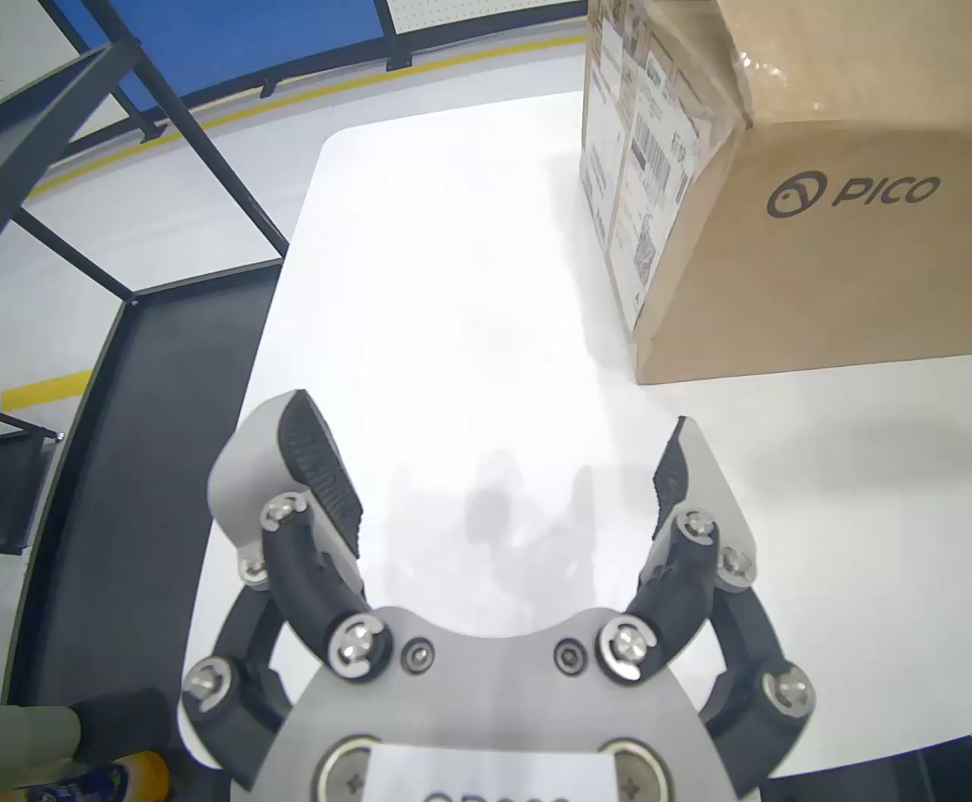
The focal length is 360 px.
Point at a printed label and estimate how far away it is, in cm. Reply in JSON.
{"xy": [663, 154], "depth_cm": 15.6}
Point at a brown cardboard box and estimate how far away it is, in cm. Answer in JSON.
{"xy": [794, 229], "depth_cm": 12.8}
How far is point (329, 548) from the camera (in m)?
0.08
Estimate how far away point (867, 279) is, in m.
0.15
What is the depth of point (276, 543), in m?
0.07
